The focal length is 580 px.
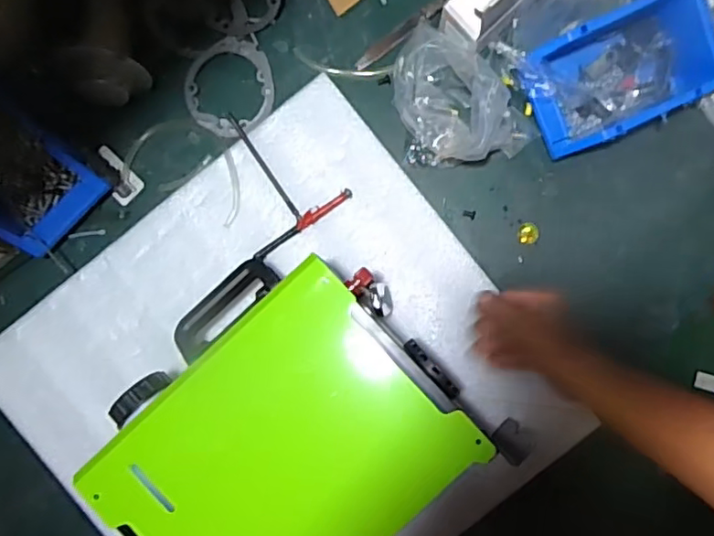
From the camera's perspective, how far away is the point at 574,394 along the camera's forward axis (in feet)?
1.631

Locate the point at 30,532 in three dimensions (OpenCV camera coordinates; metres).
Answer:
(-0.362, 0.297, 0.659)

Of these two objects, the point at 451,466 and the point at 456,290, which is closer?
the point at 451,466

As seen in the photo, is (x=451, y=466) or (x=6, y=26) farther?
(x=6, y=26)

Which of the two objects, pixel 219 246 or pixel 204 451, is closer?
pixel 204 451

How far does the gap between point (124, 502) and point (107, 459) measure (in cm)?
4.1

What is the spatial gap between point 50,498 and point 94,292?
0.765 ft

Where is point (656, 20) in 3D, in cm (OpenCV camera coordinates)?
(32.8, -26.8, 63.3)

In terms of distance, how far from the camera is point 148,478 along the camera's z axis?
51.0 cm

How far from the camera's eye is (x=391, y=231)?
26.27 inches

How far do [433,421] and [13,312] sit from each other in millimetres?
495

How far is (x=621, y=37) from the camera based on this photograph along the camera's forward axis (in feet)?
2.121

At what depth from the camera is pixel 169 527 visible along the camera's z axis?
19.81 inches

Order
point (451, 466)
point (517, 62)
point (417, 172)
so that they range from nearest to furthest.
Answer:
point (451, 466) < point (517, 62) < point (417, 172)

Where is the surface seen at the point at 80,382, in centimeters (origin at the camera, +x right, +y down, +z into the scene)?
(-30.5, 13.0, 66.7)

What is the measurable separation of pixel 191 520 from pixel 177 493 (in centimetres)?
2.7

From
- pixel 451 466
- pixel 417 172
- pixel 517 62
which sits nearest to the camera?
pixel 451 466

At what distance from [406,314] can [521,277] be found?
0.457ft

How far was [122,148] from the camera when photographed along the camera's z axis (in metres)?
0.694

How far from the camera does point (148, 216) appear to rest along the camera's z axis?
0.685m

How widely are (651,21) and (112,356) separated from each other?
2.296 feet

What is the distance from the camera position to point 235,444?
0.517 meters

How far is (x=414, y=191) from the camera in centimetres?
66.7
